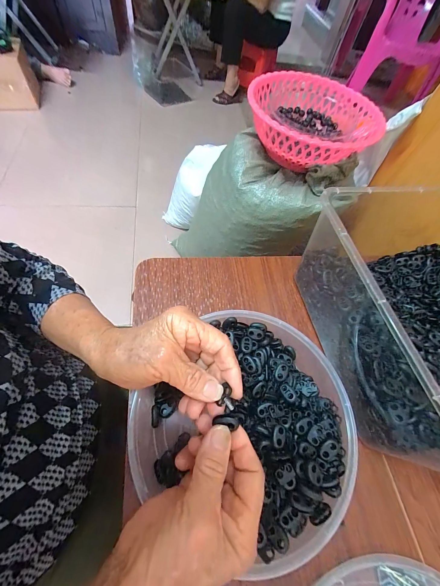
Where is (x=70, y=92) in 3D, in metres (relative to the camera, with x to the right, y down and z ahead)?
(-0.982, -1.314, 1.557)

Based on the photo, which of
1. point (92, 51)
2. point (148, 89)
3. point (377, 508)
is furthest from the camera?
point (92, 51)

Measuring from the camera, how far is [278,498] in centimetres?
21.3

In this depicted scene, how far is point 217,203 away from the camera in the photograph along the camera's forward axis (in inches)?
24.94

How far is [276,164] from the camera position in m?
0.575

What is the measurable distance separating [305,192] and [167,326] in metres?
0.496

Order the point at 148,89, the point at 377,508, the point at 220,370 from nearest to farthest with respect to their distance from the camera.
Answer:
1. the point at 220,370
2. the point at 377,508
3. the point at 148,89

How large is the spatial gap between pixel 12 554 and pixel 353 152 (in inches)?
29.12

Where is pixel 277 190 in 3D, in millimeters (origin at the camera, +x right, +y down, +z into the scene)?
(129, -231, 535)

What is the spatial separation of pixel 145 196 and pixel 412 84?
90.92 inches

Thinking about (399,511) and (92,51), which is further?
(92,51)

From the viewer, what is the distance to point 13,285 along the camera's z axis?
0.827ft

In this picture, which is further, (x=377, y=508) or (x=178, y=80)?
(x=178, y=80)

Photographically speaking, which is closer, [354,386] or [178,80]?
[354,386]

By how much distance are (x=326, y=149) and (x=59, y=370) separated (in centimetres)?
58.3

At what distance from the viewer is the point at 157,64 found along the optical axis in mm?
1839

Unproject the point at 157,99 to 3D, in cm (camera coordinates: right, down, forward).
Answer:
(-43.4, -135.8, 166.2)

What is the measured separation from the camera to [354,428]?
24.9 centimetres

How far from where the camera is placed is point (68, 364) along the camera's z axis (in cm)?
30.4

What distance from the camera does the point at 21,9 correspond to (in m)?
1.419

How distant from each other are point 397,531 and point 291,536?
134mm

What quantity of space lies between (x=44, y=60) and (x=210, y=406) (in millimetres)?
2255

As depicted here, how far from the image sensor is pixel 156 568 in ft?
0.432
